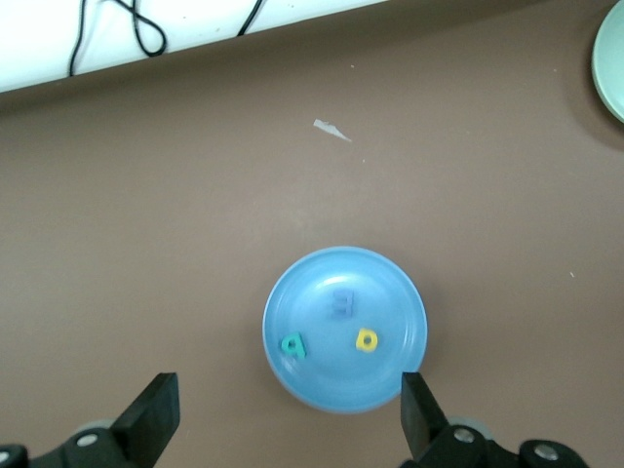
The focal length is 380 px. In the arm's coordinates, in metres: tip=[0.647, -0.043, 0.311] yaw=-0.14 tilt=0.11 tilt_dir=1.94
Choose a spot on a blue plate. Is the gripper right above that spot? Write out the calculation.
Blue plate: pixel (345, 324)
Going straight down, the gripper lands at: (321, 289)
Offset right in the image ~ 0.029 m
Offset up in the image ~ -0.044 m
Image right, in the arm's axes = (cos(yaw), sin(yaw)) = (cos(-0.14), sin(-0.14)) = (0.990, -0.140)
Image up, in the arm's axes = (-sin(yaw), cos(yaw)) = (0.140, 0.990)
Move = offset right * image right + offset up * image up = 0.029 * (0.990, -0.140) + (-0.044) * (0.140, 0.990) = (0.023, -0.048) m
Goal = tip + move = (0.647, -0.043) + (0.023, -0.048) = (0.670, -0.091) m
Distance to move = sqrt(0.023**2 + (-0.048)**2) = 0.053 m
Lined up (within 0.02 m)? 0.053 >= 0.02, so no
